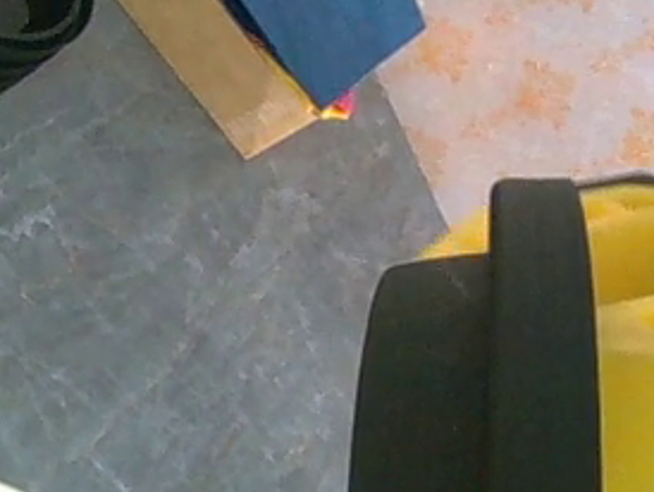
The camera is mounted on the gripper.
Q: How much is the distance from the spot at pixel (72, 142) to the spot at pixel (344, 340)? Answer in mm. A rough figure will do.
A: about 199 millimetres
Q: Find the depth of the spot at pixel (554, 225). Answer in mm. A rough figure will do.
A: about 85 millimetres
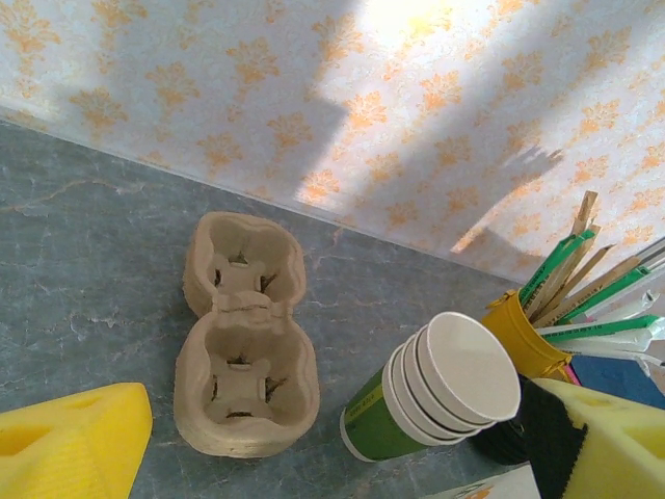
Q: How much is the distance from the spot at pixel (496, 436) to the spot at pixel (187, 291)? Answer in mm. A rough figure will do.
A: about 353 millimetres
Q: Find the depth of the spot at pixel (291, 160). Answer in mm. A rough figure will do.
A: about 547 millimetres
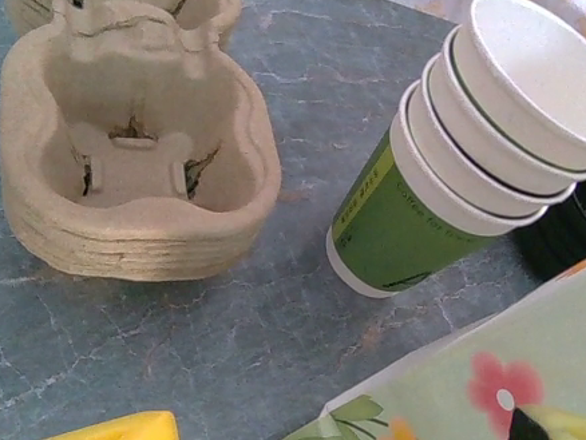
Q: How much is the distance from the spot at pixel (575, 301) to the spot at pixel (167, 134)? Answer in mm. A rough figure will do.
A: about 210 millimetres
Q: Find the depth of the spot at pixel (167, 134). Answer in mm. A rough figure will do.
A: about 266 millimetres
